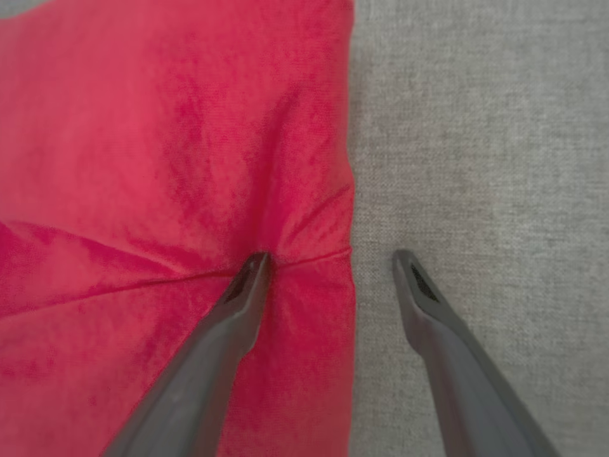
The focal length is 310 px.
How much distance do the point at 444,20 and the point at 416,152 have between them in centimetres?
4.3

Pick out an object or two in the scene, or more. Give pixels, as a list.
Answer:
- red garment (125, 158)

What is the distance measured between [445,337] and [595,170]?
6.5cm

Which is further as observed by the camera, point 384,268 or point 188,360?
point 384,268

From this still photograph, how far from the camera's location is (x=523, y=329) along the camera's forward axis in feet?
0.267

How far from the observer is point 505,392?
5.5 centimetres

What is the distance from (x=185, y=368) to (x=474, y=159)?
0.309 feet

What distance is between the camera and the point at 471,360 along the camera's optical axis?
0.204 feet

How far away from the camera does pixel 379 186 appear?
9.9 centimetres

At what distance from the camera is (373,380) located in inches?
3.74

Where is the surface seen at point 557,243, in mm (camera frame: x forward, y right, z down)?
(80, 72, 4)

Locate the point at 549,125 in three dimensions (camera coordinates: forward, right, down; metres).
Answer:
(0.083, 0.071, -0.030)

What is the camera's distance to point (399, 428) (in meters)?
0.091

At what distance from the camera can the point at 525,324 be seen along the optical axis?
3.20 inches

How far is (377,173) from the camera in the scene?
0.326 feet

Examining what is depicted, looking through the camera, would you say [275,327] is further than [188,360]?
Yes

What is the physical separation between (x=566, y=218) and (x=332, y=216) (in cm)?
6.8
